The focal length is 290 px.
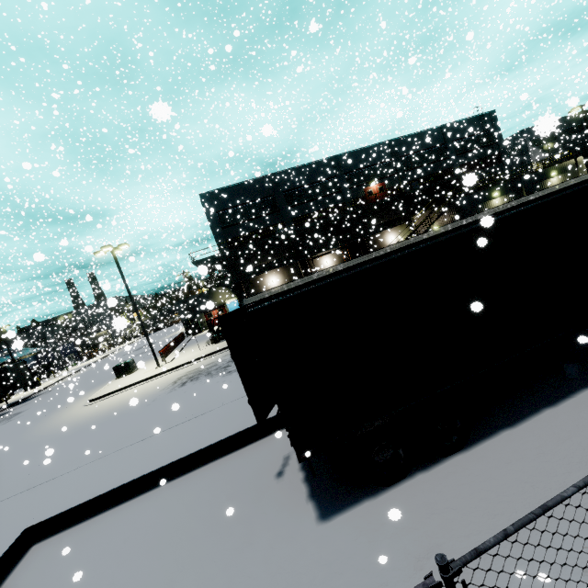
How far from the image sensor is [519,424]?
5.71 metres

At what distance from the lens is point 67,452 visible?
12391 mm

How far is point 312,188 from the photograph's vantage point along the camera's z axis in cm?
3519

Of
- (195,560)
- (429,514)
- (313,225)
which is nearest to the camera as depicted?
(429,514)

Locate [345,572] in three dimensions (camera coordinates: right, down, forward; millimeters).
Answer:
(737, 3960, 4176)

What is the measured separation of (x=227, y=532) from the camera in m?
5.60

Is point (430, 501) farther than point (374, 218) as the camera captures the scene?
No

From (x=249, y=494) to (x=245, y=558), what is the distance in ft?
4.84

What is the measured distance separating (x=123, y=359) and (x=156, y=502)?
132 feet

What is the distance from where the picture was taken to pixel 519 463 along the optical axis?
4.89 meters

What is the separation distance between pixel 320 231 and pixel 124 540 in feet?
106

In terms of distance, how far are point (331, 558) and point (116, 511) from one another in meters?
6.14

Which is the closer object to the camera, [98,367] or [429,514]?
[429,514]

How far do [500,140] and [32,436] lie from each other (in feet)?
187

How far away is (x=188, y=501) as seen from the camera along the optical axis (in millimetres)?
6891

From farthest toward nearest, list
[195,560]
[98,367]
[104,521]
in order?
1. [98,367]
2. [104,521]
3. [195,560]

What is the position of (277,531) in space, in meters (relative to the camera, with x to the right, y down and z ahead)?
(-0.29, 4.22, 5.22)

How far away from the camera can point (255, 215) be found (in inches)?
1331

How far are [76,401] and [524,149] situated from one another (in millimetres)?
84959

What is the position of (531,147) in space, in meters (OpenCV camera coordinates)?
(49.23, -30.37, 60.94)

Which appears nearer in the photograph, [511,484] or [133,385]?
[511,484]

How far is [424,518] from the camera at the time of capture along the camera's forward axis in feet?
14.9

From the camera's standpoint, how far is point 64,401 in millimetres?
24594
